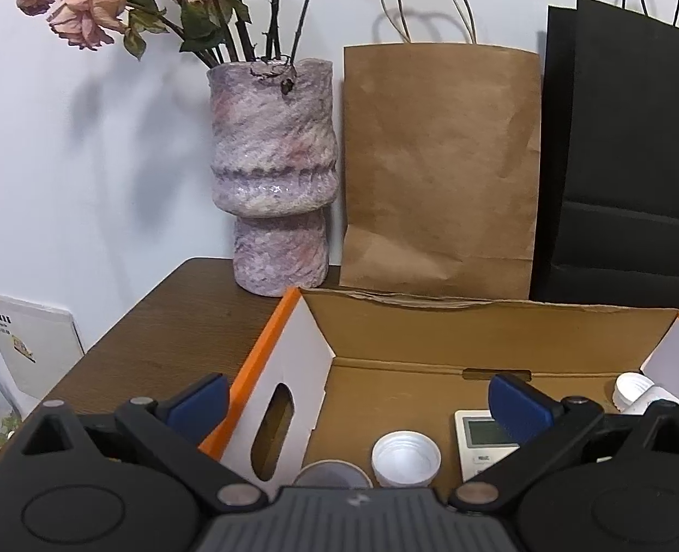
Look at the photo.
what is distance between pixel (94, 311) and pixel (518, 84)
I need it in centimeters.
Answer:
76.3cm
what is distance between pixel (245, 488) and pixel (119, 294)
I need it in centimeters.
Answer:
68.1cm
what is distance between pixel (15, 200) and pixel (481, 546)
I need it in centimeters.
Answer:
88.2cm
nearer the camera? pixel (518, 84) or pixel (381, 471)
Answer:
Pixel (381, 471)
Estimate the camera's range to pixel (15, 200). I need it in centimeters.
Answer:
60.1cm
How far back from the lens is pixel (119, 294), in centimeters?
Answer:
63.5cm
Give me the depth of pixel (94, 311). I need it in centimeters.
Answer:
67.0cm
Give me the depth of pixel (245, 488). I need it in centimeters.
Answer:
6.2cm
